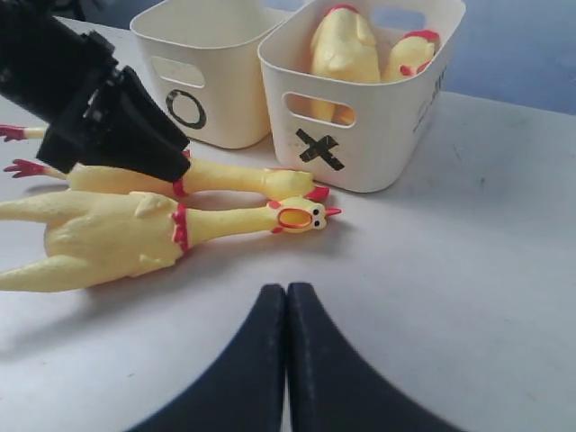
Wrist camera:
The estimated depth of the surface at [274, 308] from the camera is 4 in.
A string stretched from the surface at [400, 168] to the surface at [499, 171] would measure 5 in.
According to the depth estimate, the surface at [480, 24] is 27 in from the camera.
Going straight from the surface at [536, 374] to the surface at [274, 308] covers 13 in.
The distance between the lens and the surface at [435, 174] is 21 in.
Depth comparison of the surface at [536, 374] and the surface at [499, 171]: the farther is the surface at [499, 171].
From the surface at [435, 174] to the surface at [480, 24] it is 12 in.
